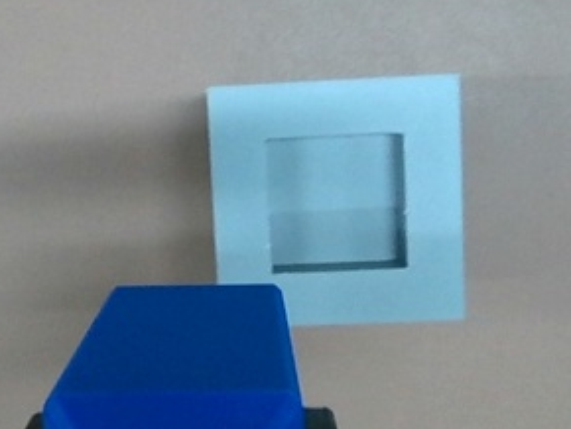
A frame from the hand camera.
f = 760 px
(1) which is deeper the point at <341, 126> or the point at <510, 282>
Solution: The point at <510, 282>
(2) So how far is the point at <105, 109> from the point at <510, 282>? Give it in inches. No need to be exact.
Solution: 8 inches
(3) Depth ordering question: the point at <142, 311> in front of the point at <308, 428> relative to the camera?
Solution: No
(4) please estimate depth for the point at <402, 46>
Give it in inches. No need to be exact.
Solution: 14 inches
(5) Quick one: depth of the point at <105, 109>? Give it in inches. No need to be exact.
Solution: 14 inches
